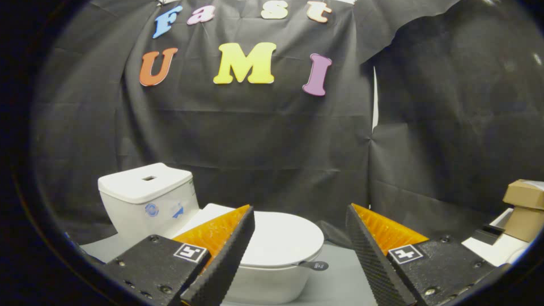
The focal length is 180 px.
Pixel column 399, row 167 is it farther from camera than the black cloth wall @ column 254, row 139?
no
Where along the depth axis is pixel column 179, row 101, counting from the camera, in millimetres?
1079 mm
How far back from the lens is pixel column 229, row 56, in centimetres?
101.0 cm
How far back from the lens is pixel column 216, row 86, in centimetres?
105.4 cm
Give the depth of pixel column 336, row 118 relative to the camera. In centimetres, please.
104.5 cm
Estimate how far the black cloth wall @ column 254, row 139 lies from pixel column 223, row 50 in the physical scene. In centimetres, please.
72.2 cm
